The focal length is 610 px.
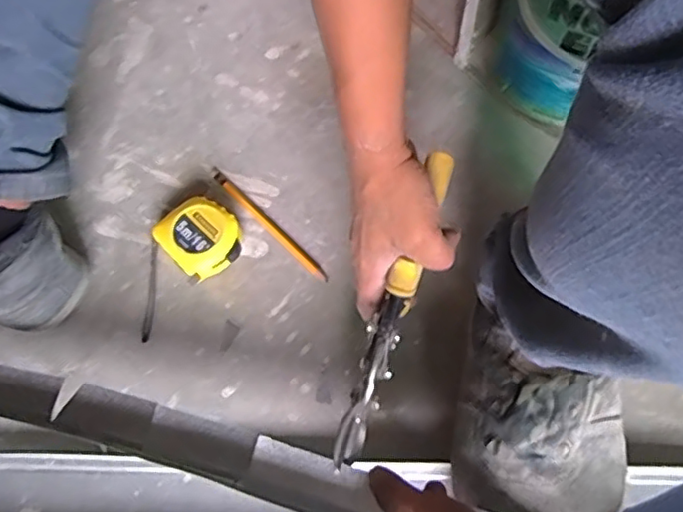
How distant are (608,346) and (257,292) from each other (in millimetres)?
373

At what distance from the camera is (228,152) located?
2.097ft

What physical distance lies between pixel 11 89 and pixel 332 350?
331 mm

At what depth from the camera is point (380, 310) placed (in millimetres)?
484

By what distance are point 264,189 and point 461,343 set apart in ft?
0.805

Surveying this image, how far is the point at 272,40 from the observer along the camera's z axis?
697 mm

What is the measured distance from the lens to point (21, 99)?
463 millimetres

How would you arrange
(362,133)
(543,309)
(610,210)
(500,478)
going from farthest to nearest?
(500,478), (362,133), (543,309), (610,210)

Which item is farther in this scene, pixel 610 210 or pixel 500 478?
pixel 500 478

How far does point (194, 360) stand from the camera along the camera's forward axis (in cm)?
55.1

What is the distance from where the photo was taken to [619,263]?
0.573 feet

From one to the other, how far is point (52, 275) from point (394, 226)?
312 mm

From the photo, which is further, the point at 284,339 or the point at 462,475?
the point at 284,339

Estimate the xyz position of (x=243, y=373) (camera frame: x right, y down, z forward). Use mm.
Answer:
(-87, 104, 546)

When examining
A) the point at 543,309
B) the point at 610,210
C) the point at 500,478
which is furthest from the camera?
the point at 500,478

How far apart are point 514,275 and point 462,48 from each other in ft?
1.052

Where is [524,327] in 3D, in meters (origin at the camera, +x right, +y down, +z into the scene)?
(0.106, 0.041, 0.356)

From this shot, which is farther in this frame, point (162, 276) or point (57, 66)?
point (162, 276)

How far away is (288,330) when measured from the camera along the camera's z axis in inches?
22.17

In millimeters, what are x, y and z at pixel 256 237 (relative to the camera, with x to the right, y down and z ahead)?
(-83, -18, 598)

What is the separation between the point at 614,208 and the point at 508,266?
25.7 cm

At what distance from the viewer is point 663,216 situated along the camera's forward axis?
14.2cm

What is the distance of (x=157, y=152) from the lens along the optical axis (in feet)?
2.105
